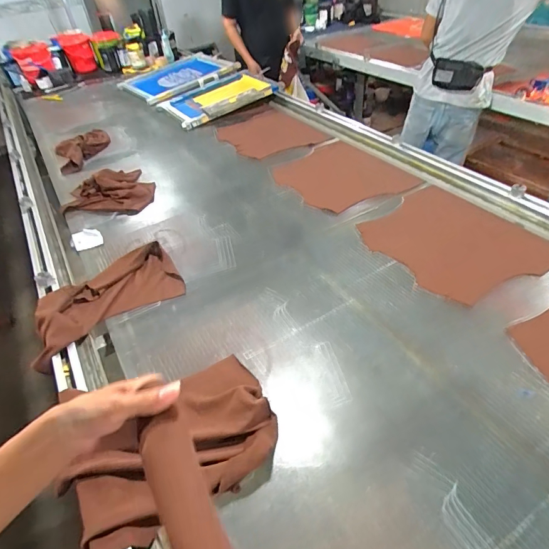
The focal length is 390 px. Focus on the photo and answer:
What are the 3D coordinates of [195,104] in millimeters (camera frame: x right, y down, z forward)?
(-390, -840, 1944)

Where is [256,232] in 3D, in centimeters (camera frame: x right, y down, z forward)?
(-5.7, -12.8, 120.0)

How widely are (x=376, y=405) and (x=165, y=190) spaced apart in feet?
3.646

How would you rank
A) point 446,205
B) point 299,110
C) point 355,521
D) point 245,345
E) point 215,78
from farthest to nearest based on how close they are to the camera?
point 215,78 → point 299,110 → point 446,205 → point 245,345 → point 355,521

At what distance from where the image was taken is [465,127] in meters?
1.951

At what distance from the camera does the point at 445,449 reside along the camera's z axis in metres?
0.675

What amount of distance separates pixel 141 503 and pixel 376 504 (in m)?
0.374

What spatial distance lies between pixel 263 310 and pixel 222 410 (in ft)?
0.923

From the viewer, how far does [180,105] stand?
6.995 ft

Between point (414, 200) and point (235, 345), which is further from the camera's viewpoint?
point (414, 200)

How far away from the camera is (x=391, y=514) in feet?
2.001

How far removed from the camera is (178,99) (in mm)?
2153

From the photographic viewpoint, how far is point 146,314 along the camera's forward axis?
37.57 inches

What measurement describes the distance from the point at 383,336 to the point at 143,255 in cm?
68.2

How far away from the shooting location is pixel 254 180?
5.049 feet

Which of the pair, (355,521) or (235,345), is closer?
(355,521)

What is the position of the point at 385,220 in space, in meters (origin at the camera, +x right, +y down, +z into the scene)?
(0.336, -0.163, 1.191)

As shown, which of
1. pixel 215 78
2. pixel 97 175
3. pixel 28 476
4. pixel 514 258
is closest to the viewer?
pixel 28 476

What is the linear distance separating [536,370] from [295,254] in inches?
24.43

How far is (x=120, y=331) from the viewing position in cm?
94.0

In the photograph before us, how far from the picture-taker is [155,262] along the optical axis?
1.094 m

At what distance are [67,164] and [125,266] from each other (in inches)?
32.93
